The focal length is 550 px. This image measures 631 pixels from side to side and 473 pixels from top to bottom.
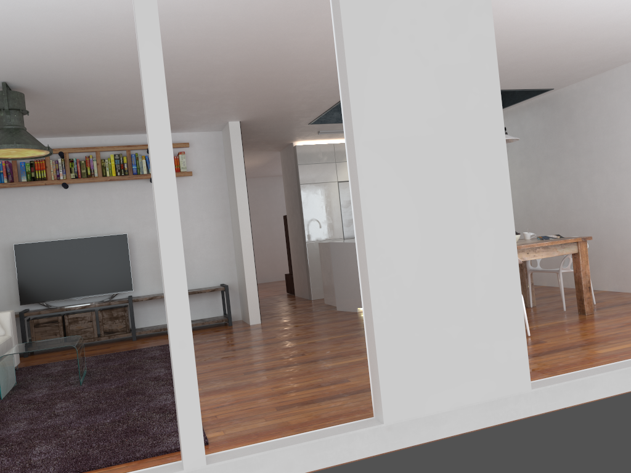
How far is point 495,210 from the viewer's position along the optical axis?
2.61 meters

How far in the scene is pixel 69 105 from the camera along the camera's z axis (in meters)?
5.26

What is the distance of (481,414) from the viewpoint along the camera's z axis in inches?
105

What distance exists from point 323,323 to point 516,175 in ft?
11.9

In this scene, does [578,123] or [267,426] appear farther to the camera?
[578,123]

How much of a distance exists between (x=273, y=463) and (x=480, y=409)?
105cm

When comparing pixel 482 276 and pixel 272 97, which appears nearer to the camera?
pixel 482 276

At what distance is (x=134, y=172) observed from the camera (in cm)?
665

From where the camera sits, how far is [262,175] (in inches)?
496

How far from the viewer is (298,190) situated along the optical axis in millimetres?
8637

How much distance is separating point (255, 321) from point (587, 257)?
376 centimetres

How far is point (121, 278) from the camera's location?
21.6 ft

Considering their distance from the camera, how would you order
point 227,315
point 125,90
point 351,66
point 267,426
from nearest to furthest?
point 351,66 → point 267,426 → point 125,90 → point 227,315

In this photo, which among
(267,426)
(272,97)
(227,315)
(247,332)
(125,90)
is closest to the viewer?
(267,426)

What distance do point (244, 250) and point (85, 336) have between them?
2.09m

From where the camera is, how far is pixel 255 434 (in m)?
2.91

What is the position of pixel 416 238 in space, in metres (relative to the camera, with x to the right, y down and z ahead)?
(0.46, 0.01, 2.47)

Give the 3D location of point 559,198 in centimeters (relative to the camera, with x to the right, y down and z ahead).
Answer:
(313, -49, 700)

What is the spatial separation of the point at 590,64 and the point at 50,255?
6.35m

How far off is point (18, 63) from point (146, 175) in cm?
278

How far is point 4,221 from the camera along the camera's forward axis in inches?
251

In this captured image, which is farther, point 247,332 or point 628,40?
point 247,332

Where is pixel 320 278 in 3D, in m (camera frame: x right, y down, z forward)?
(0.08, 0.65, 8.60)
